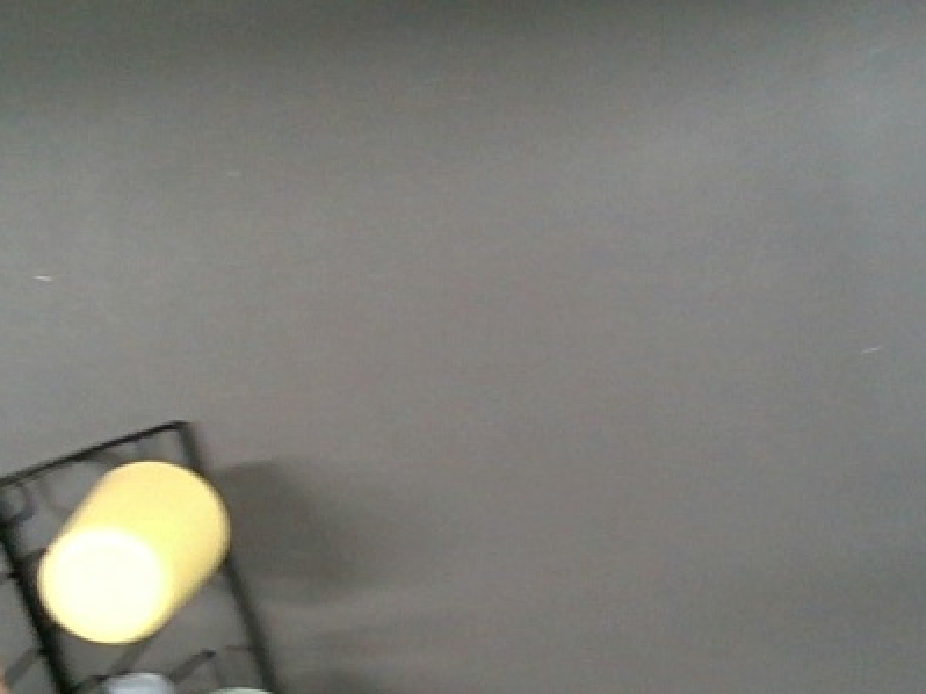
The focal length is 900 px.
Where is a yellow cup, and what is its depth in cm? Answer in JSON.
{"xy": [145, 539], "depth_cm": 40.9}
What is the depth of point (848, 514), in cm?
55.5
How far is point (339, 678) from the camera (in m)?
0.58
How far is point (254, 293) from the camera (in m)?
0.54
